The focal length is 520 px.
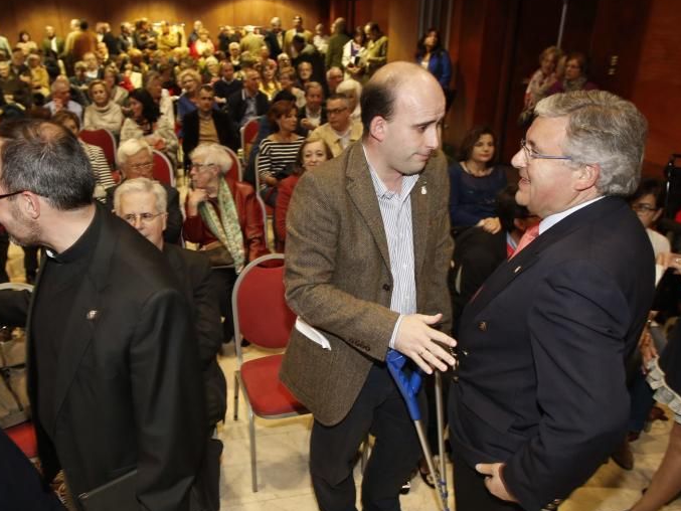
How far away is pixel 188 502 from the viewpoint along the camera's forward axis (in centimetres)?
137

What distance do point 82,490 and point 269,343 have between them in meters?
1.40

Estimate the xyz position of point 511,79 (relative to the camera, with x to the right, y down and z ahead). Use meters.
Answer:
(2.54, -2.65, 8.30)

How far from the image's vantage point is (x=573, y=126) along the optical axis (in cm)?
136

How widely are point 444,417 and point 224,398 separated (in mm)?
1139

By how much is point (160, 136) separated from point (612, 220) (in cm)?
544

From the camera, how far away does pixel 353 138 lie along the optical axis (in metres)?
5.20

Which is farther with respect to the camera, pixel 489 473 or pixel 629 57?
pixel 629 57

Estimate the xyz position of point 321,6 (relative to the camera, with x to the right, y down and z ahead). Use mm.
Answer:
(-712, -8420, 17965)

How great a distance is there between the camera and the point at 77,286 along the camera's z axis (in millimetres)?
1231

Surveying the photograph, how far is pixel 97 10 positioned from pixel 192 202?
16298 mm

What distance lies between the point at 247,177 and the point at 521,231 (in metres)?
3.10

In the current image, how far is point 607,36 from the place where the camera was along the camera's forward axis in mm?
6103

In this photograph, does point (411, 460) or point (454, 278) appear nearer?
point (411, 460)

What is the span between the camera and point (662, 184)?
9.78 feet

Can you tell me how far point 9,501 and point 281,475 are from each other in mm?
1337

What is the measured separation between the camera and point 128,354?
1.20m

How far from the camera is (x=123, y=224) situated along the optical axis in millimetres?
1335

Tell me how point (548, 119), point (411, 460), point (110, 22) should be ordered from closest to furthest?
point (548, 119), point (411, 460), point (110, 22)

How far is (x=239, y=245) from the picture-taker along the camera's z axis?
3568 mm

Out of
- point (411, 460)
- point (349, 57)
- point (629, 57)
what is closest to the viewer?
point (411, 460)

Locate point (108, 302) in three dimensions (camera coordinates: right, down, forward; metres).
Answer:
(-0.55, 0.11, 1.19)

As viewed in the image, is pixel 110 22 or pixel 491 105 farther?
pixel 110 22
